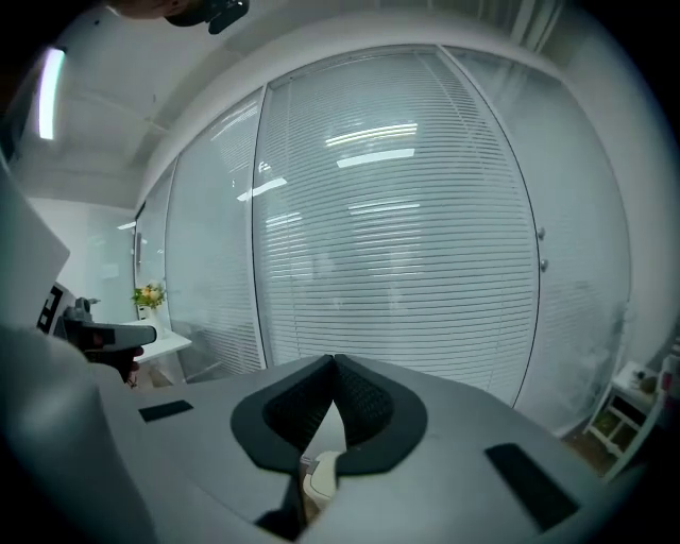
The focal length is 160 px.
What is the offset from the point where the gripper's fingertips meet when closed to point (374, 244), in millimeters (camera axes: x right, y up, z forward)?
(97, 122, 323)

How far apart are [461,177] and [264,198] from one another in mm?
644

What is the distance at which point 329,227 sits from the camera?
46.4cm

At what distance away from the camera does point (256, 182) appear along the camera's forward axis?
1.763ft

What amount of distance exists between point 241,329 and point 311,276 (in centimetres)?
41.6

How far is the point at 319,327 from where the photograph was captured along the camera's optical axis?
0.493m

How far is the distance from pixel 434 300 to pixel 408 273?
0.331ft

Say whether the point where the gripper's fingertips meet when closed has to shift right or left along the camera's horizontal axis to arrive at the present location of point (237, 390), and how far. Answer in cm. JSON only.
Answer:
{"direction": "left", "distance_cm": 3.8}

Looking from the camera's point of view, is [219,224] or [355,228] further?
[219,224]

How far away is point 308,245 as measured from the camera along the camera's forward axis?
1.597 ft

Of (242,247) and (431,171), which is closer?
(431,171)

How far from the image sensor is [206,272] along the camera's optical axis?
62.9 centimetres

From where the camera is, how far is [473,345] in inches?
14.10

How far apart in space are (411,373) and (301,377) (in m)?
0.057

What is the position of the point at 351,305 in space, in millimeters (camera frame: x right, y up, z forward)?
(28, -103, 458)

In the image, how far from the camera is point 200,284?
64.8cm

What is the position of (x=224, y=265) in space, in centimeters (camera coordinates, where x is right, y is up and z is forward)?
(-49.6, 2.1, 59.3)

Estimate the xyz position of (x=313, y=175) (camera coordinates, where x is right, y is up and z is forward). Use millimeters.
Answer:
(-89, 305, 471)

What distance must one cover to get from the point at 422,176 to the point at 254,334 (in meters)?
0.794

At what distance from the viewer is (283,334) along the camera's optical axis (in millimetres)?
536

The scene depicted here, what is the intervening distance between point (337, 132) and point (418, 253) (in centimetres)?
47.3

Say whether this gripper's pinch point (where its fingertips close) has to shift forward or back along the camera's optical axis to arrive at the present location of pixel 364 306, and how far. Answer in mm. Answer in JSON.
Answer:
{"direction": "forward", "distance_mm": 341}

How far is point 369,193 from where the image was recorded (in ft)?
1.396

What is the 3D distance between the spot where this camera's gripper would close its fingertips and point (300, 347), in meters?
0.491
